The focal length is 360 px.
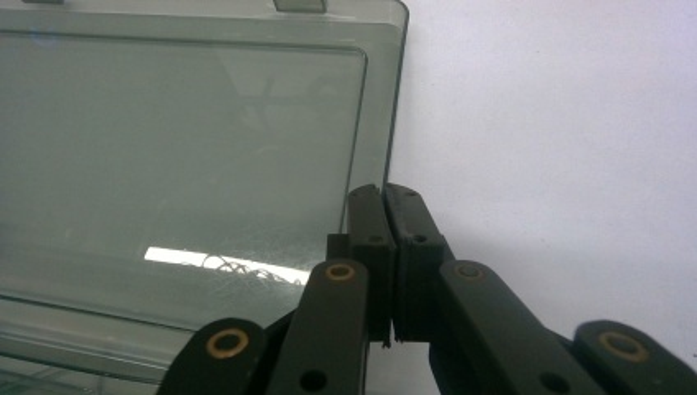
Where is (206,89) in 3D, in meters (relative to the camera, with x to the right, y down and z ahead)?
(-0.055, -0.041, 0.137)

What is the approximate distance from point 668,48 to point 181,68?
17.9cm

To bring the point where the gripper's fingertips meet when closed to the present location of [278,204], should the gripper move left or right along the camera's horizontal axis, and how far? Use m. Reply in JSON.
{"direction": "left", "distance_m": 0.033}

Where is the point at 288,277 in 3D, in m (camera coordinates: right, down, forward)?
(-0.019, 0.026, 0.116)

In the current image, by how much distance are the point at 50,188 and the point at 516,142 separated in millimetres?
188

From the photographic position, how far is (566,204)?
4.85 inches

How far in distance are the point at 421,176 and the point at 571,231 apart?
0.177 ft

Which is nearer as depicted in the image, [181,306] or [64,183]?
[181,306]

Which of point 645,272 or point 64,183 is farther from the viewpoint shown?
point 64,183

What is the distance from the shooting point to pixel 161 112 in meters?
0.14

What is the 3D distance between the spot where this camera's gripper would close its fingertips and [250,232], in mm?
45

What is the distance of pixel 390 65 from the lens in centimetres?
13.7

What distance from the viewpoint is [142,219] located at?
0.14 meters

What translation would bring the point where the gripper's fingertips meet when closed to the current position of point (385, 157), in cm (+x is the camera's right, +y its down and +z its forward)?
(0.4, -2.0, 0.8)

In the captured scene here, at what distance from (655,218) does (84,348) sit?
0.20 meters

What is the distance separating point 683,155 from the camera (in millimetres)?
120

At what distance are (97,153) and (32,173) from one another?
1.33 inches

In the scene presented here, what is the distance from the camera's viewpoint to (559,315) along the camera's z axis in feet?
0.39

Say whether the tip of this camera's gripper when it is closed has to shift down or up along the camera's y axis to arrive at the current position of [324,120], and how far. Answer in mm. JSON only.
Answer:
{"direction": "up", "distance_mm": 33}

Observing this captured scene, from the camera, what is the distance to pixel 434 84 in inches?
5.27

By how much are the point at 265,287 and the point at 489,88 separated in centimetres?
10.6

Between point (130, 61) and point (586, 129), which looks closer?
point (586, 129)

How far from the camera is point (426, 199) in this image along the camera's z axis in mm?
130

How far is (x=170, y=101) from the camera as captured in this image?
0.14 m

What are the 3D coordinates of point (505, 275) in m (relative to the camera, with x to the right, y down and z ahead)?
(0.054, 0.027, 0.123)
